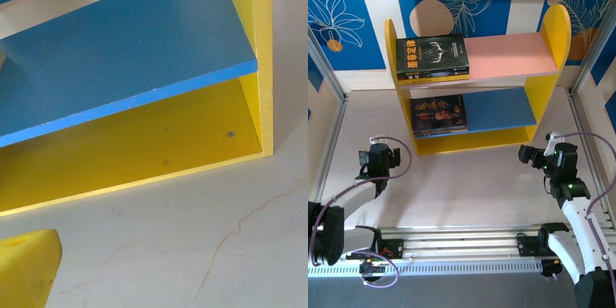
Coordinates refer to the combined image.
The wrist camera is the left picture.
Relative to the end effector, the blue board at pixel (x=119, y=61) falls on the left.
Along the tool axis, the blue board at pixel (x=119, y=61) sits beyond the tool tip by 6.9 inches.
